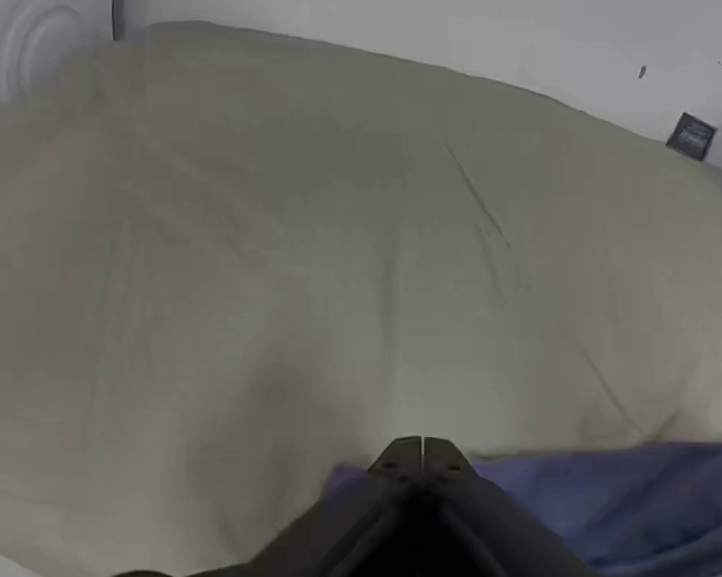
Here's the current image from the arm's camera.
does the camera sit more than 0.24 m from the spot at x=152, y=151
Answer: Yes
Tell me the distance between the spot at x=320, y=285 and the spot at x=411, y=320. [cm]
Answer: 8.8 cm
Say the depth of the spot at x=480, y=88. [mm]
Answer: 904 mm
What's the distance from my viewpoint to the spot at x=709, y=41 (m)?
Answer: 0.778 m
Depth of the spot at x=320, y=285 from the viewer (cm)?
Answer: 37.0 cm
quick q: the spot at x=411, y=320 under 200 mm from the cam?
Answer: No
